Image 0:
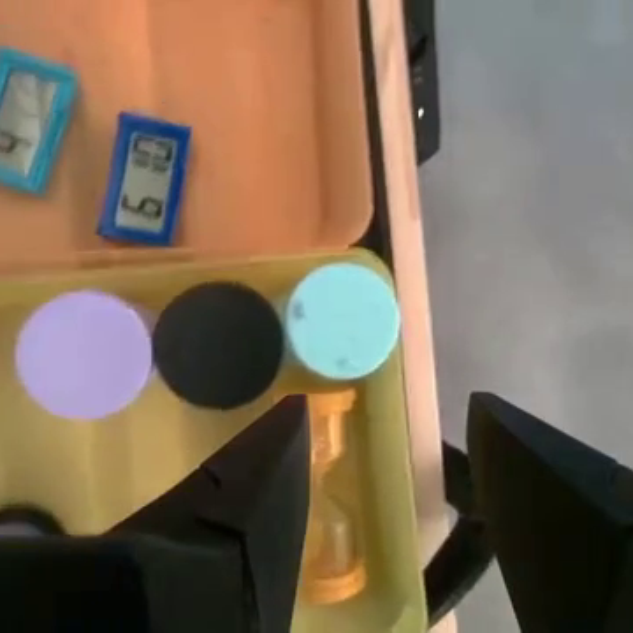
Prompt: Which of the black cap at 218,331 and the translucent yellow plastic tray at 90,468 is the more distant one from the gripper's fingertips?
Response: the translucent yellow plastic tray

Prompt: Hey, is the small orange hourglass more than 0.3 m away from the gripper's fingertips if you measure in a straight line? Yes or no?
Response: no

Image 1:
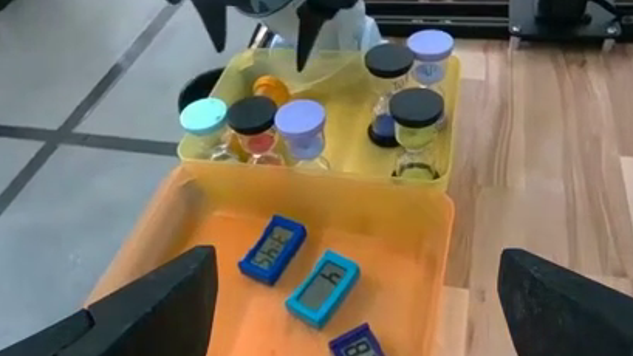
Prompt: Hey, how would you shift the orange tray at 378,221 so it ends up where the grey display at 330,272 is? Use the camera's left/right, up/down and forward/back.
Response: 0.043 m left, then 0.042 m down, then 0.024 m back

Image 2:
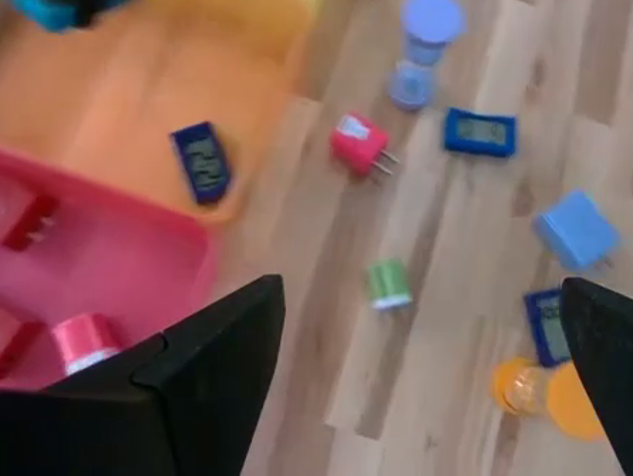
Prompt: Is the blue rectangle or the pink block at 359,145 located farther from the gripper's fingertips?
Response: the blue rectangle

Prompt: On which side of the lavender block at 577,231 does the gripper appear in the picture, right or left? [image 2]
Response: left

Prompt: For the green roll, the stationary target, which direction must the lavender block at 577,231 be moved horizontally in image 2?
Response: left

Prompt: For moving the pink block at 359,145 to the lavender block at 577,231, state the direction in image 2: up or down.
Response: down

